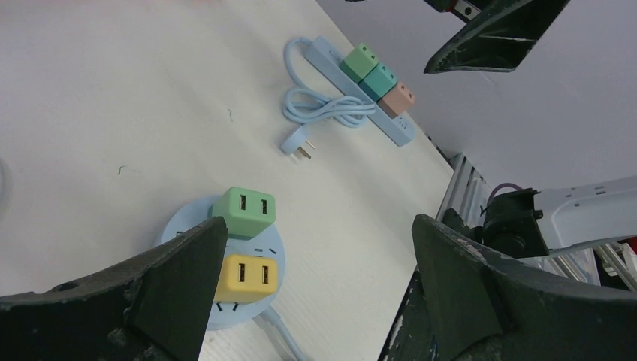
If the gripper moved sideways into the round blue socket hub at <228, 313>, which side of the gripper, left or right, would trail behind the contact, as the camera sees it? Answer: Right.
If the true camera distance of the long blue power strip were mistakenly recorded as the distance of the yellow plug at <249, 277>, would the recorded value for the yellow plug at <249, 277> be too high or too low? Answer: Too high.
Would a depth camera at this viewpoint give the long blue power strip a greater depth reading than the round blue socket hub? Answer: Yes.
Is the gripper's horizontal pixel coordinate larger or smaller than the yellow plug at <249, 277>'s, when x is measured from the right edge of the camera image? Answer: Smaller.
